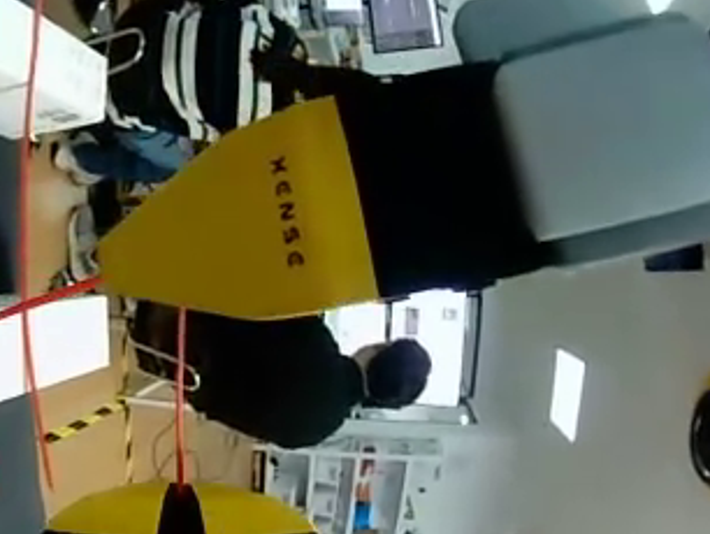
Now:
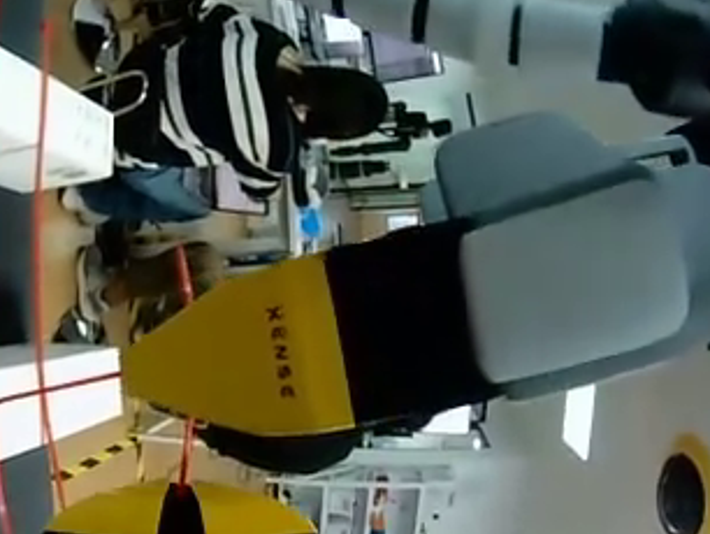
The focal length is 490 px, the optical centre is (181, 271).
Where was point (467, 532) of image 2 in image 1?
[452, 507]
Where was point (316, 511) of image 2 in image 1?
[303, 481]
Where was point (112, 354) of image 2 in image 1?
[100, 300]
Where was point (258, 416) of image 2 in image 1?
[260, 298]
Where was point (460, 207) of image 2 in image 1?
[484, 53]
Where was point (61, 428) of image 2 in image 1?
[45, 375]
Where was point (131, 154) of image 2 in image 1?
[128, 114]
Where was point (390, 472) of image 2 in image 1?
[378, 443]
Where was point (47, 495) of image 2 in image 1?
[32, 458]
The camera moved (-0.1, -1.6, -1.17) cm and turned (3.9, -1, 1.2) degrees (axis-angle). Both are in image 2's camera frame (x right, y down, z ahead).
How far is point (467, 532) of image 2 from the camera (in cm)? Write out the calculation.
In image 1: (452, 507)
Lens distortion: too large to triangulate
Estimated depth: about 357.8 cm
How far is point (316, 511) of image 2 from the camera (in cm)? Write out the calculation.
In image 1: (303, 481)
Lens distortion: too large to triangulate
Estimated depth: about 417.0 cm
